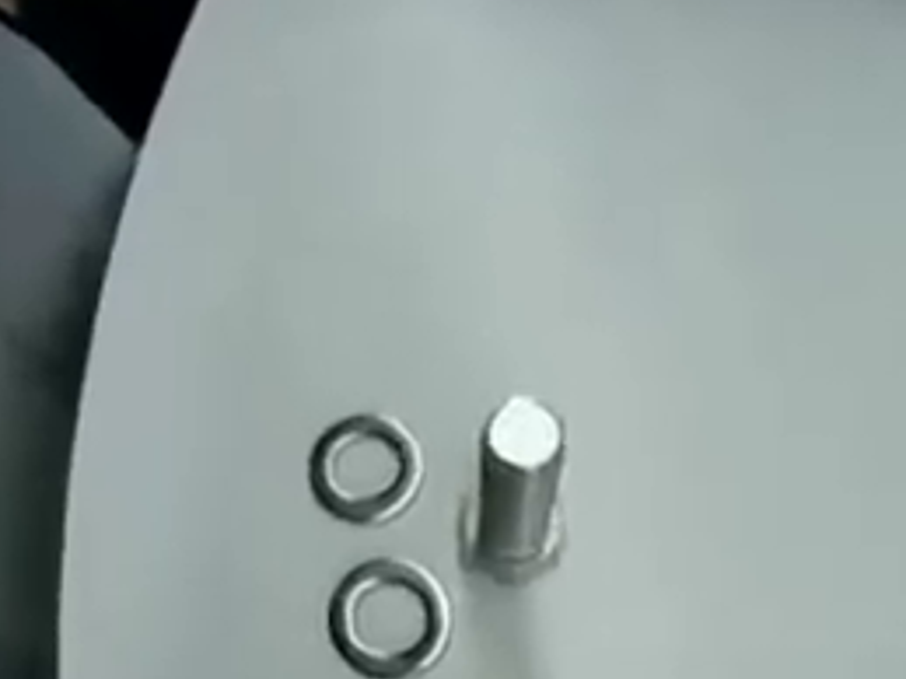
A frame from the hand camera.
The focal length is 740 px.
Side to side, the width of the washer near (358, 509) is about 3.6 cm.
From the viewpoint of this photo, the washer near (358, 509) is 22.3 cm away.
